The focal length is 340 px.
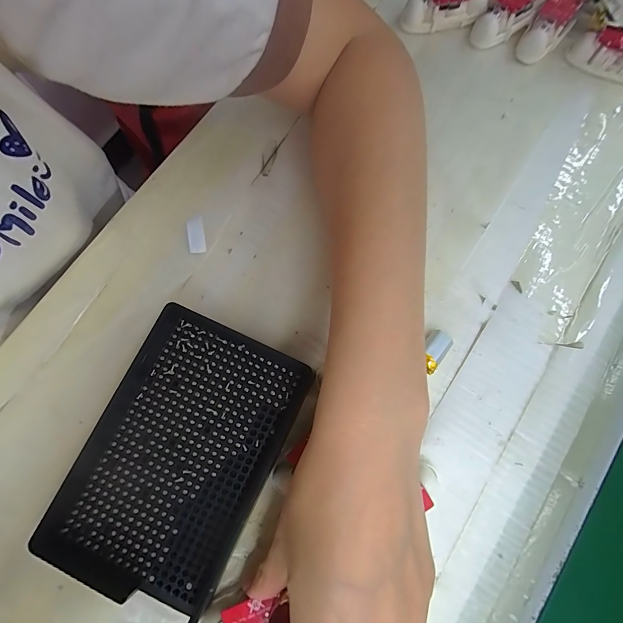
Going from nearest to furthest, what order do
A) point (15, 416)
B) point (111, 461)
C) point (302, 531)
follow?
point (302, 531)
point (111, 461)
point (15, 416)

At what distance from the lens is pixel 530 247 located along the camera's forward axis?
21.6cm

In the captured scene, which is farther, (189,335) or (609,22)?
(609,22)

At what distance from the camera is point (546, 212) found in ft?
0.73

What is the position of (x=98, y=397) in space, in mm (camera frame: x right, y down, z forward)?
(-127, 52, 206)

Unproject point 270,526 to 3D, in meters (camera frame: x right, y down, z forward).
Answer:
(-0.023, 0.122, 0.190)

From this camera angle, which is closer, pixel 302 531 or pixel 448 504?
pixel 302 531

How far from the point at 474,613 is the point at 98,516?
20.4 cm

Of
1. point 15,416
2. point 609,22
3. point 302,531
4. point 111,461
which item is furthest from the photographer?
point 609,22

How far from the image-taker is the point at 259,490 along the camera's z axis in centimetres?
19.4

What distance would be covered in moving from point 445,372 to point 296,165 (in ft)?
0.54

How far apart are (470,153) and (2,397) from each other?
0.33 meters

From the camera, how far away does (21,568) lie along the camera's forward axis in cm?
18.4

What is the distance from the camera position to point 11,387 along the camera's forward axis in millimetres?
207

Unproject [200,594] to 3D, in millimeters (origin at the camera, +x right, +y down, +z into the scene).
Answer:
(-55, 141, 168)

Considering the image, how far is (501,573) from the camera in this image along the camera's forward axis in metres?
0.18

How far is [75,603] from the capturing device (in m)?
0.18

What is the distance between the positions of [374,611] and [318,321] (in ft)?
0.45

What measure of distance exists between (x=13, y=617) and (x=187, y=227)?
23.5cm

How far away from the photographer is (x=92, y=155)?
229 millimetres

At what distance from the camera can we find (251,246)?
0.745 ft

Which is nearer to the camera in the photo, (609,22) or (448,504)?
(448,504)

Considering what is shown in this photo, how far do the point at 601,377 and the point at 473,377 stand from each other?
0.07m
